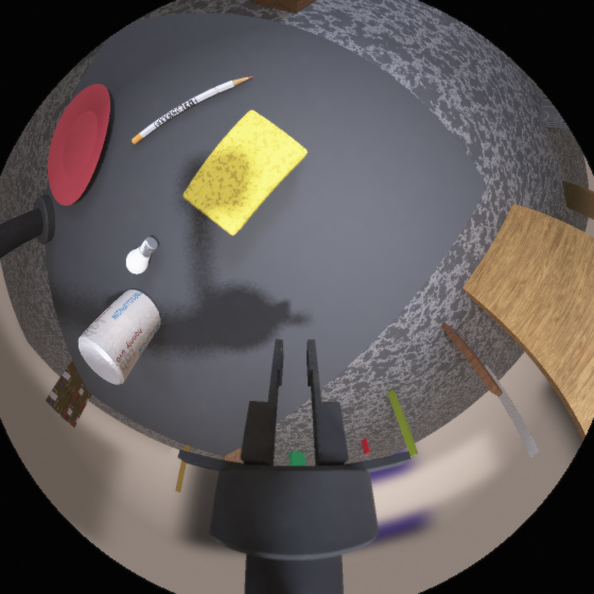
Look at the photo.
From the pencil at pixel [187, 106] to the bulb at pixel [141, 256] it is 0.164 meters.
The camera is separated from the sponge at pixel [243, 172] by 0.132 meters.
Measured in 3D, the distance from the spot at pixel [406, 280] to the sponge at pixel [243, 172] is 0.213 meters.
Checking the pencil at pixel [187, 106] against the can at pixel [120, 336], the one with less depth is the pencil.
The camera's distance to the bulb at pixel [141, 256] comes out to 0.166 meters.
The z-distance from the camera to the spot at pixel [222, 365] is 0.283 meters.
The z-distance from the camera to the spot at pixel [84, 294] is 0.206 meters.
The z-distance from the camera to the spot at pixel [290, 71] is 0.101 meters.
